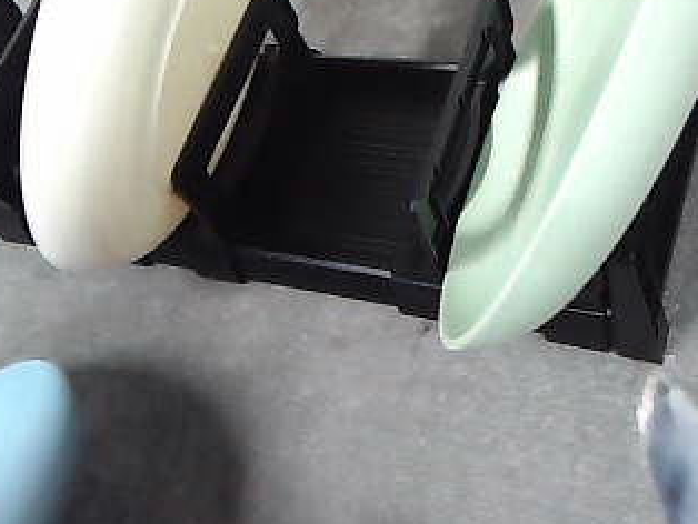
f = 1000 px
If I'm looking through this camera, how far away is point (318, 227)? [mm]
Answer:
approx. 435mm
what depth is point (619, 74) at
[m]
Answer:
approx. 0.229m
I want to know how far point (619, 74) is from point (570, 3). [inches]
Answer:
approx. 7.1in
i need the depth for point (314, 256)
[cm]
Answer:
approx. 41.2cm
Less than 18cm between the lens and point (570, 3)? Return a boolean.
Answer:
false
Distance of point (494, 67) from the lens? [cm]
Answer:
approx. 39.2cm
